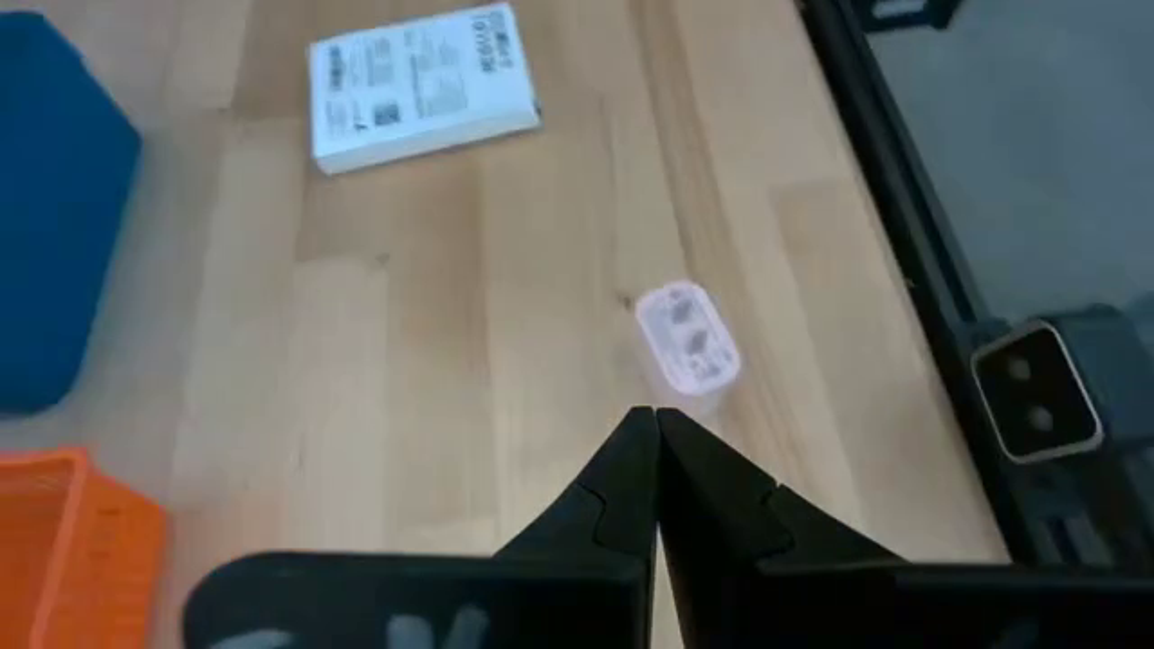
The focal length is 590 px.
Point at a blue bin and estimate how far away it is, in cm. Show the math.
Pixel: (69, 141)
Edges: (70, 45), (70, 390)
Size in pixels = 390 − 45 = 345 px
True size ≈ 16.5 cm
Distance from the camera = focal length × true size / size in pixels = 590 × 16.5 / 345 = 28.2 cm
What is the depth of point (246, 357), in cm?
26.8
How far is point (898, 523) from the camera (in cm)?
22.2
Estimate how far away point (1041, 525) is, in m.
0.212
